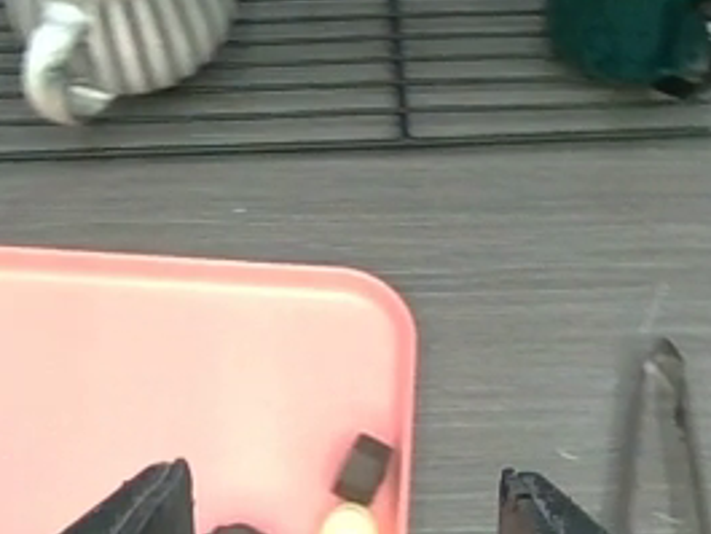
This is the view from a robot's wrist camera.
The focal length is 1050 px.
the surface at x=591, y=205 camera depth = 19.2 inches.
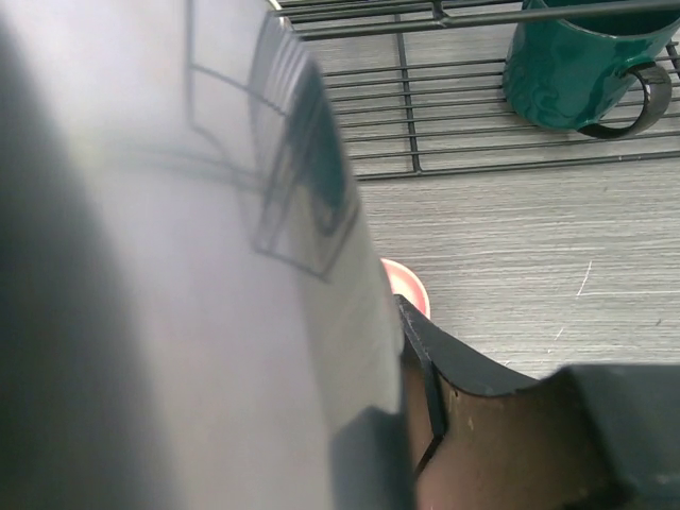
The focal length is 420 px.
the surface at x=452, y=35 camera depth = 14.0 inches.
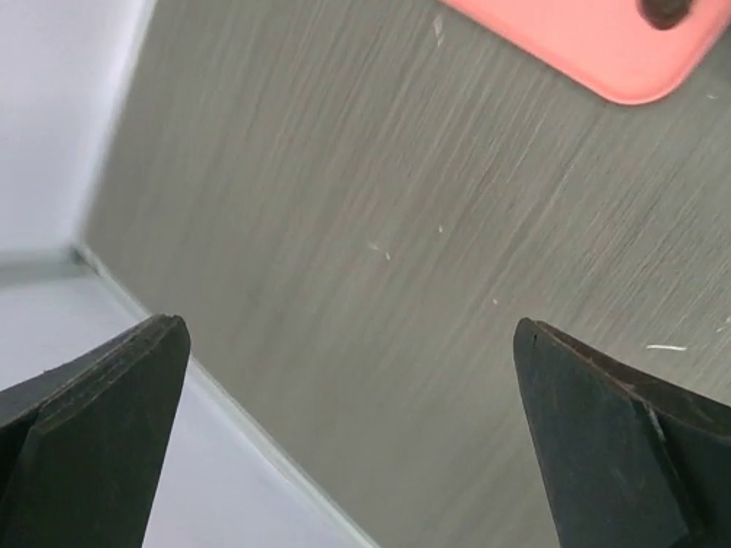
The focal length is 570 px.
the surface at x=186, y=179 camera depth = 24.3 inches.
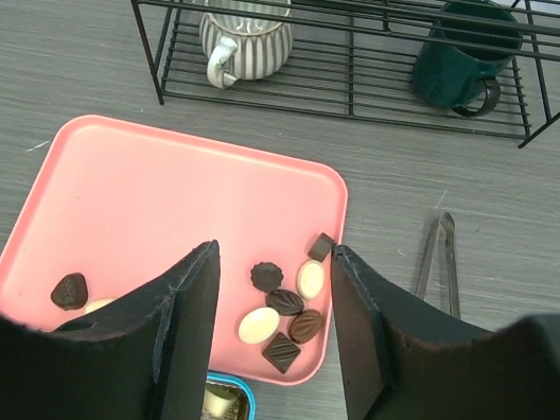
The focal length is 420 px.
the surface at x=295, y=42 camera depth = 19.9 inches.
